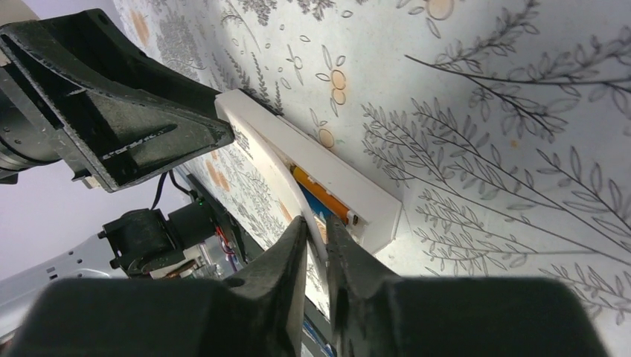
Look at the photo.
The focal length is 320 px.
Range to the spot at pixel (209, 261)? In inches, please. About 33.2 inches.
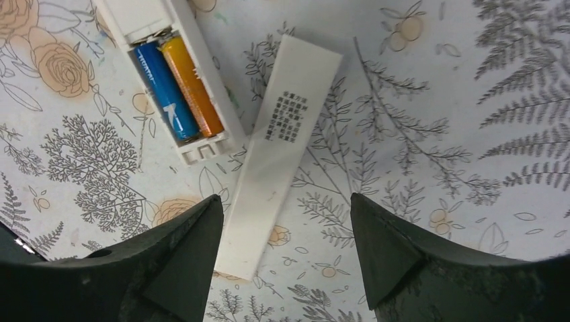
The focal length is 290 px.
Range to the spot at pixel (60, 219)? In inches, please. About 7.4 inches.
